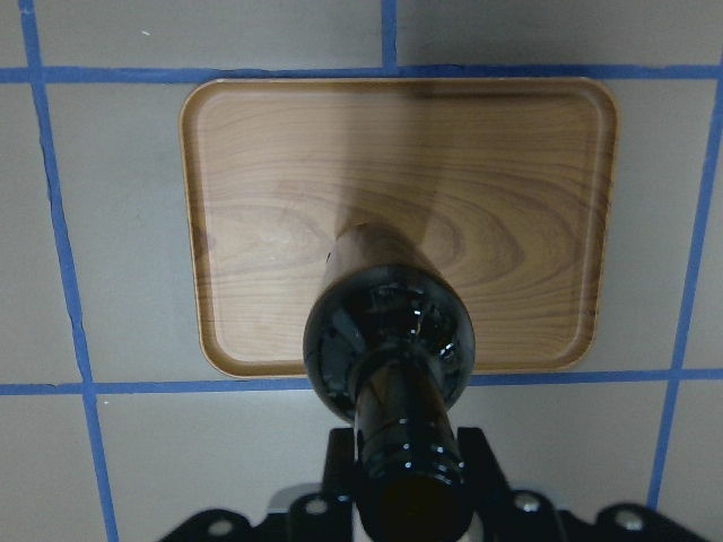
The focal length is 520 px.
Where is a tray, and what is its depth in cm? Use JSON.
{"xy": [490, 169], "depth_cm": 38.3}
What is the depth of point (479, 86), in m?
0.367
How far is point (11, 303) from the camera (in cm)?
39.7
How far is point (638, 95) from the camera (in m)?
0.375
